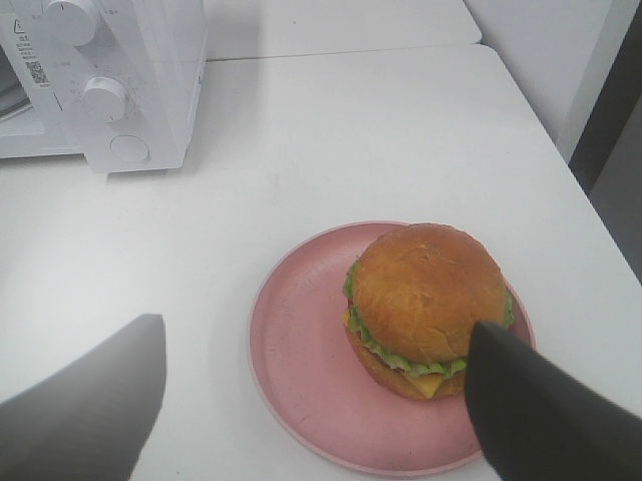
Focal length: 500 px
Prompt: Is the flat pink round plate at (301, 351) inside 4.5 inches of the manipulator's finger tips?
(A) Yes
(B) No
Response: (B)

